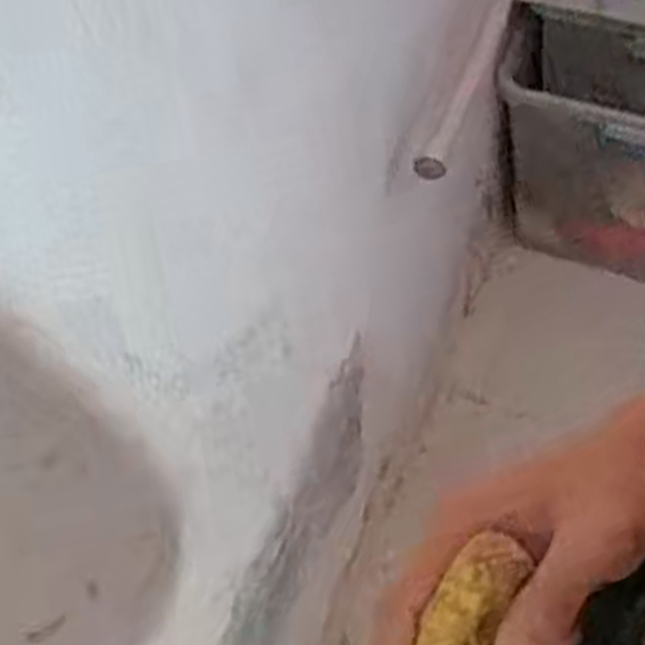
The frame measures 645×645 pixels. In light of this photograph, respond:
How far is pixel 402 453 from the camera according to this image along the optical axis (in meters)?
1.588

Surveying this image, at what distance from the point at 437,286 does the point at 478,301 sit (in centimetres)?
8.3

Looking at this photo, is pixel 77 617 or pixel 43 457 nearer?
pixel 43 457

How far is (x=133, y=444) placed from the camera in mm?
662

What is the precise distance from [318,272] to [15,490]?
0.860 metres

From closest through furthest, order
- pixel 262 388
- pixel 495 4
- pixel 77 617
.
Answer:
pixel 77 617, pixel 262 388, pixel 495 4

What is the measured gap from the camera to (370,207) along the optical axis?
1375 mm

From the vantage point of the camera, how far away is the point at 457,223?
1.459m

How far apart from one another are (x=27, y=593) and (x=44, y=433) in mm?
96

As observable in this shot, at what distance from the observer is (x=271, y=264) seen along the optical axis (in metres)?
1.347

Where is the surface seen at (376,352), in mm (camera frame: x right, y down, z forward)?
(76, 42, 1514)

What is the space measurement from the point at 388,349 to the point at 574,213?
337 millimetres

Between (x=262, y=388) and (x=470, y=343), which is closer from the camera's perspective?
(x=262, y=388)

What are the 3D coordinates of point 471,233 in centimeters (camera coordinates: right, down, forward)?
(20.7, -12.3, 148.1)

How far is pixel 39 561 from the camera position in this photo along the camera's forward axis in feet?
1.974

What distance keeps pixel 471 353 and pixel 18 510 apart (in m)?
1.092

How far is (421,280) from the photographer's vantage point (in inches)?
58.58

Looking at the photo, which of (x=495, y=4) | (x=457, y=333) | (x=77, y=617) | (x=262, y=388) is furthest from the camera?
(x=457, y=333)

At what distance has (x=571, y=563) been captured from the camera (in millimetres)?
351

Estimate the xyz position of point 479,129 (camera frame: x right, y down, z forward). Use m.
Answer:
(0.201, -0.247, 1.359)

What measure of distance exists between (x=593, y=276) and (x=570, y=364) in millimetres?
143

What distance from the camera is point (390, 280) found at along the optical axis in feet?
4.805
